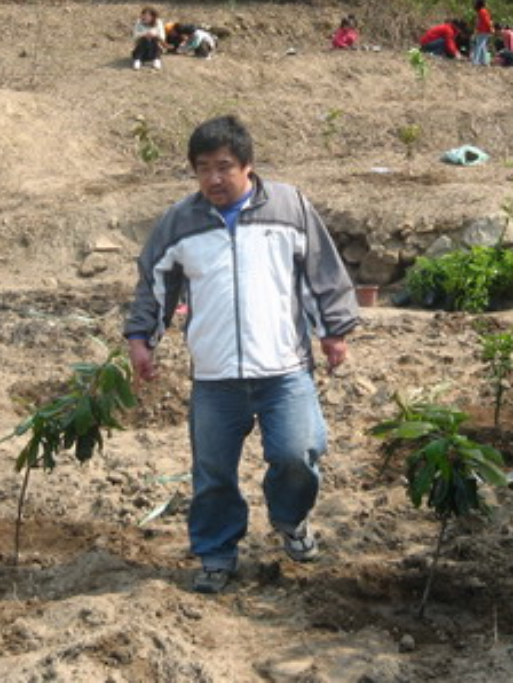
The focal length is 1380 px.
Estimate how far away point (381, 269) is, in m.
10.12
